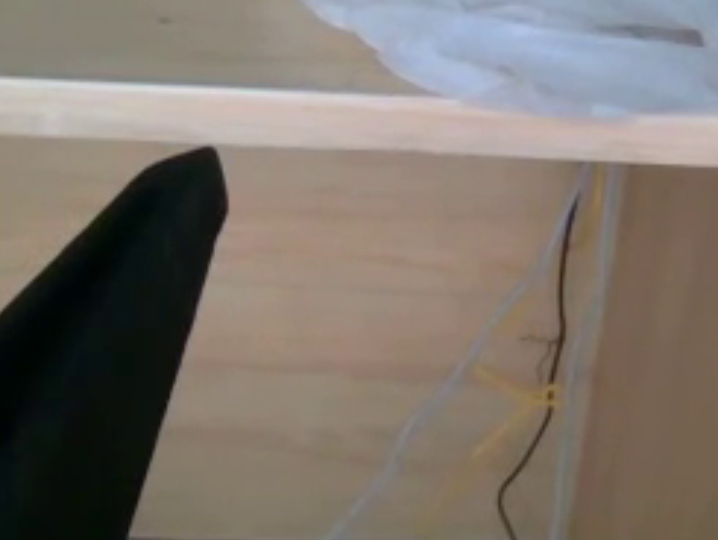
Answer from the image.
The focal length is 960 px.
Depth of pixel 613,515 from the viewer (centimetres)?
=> Roughly 82.7 cm
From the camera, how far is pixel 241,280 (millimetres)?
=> Roughly 947 mm
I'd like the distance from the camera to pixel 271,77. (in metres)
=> Roughly 0.269 m
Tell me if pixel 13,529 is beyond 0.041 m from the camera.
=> Yes
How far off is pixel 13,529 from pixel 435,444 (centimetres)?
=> Roughly 99.5 cm
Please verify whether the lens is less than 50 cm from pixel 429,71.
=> Yes
